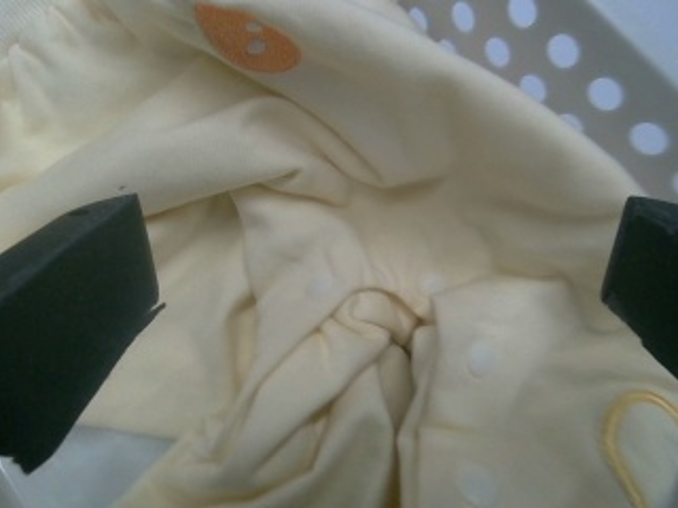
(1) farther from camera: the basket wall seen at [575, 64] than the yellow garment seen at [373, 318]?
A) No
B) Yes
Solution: A
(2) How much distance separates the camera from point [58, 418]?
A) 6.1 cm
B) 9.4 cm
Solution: A
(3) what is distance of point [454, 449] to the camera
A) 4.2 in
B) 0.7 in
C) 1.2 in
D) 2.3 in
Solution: A
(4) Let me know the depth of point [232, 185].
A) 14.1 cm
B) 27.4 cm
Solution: A
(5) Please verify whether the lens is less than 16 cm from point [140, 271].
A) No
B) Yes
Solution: B
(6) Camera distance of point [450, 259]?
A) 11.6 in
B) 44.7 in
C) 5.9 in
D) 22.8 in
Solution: C
